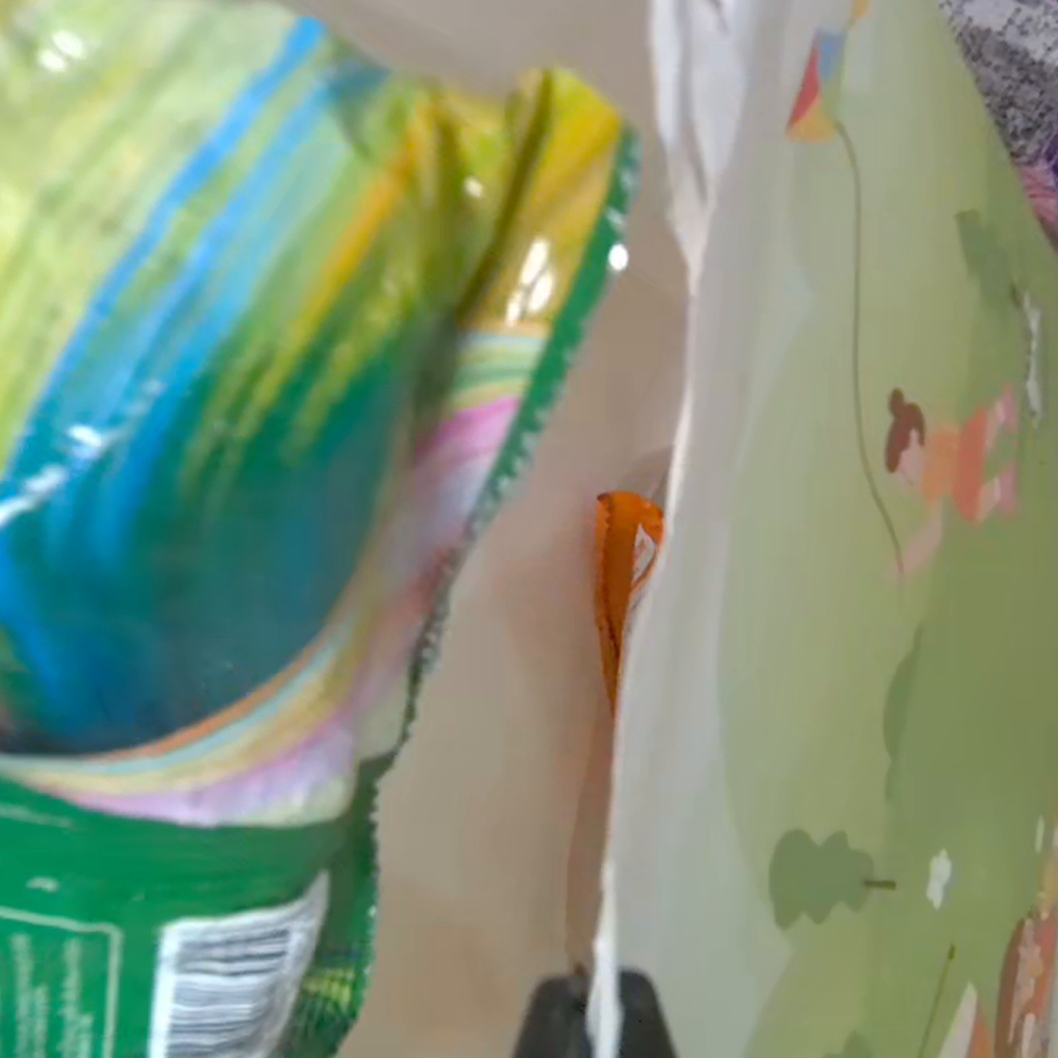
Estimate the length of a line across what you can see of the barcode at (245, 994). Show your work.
Real size ~ 1.5 cm
Edge pixels: (154, 982), (295, 1002)
Apparent size = sqrt((295 - 154)**2 + (1002 - 982)**2) = 142 px
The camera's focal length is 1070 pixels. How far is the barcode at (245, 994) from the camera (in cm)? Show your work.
Distance from the camera = focal length * real size / apparent size = 1070 * 1.5 / 142 = 11.3 cm
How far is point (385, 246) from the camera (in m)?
0.08
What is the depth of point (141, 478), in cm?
7.7
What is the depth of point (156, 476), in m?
0.08
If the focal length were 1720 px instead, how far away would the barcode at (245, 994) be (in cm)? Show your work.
Distance from the camera = focal length * real size / apparent size = 1720 * 1.5 / 142 = 18.2 cm
